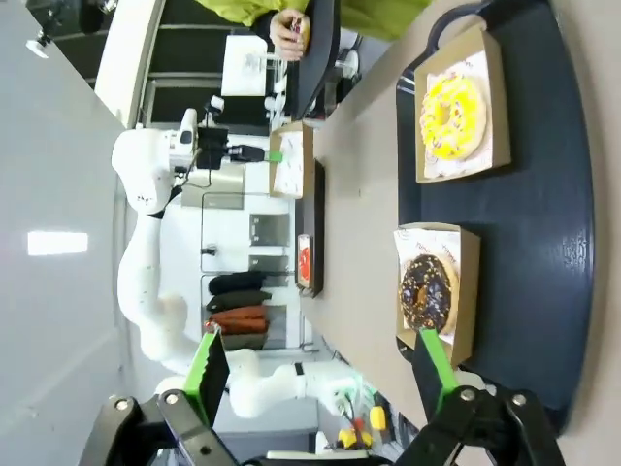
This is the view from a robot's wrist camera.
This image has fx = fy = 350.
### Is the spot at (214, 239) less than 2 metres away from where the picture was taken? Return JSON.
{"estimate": false}

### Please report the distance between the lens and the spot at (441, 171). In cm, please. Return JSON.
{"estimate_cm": 36.4}

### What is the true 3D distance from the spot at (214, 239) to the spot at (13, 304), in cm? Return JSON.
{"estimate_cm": 268.6}

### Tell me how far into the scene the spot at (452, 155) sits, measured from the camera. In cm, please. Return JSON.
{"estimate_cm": 32.5}

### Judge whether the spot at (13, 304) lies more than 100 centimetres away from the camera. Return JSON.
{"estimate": true}

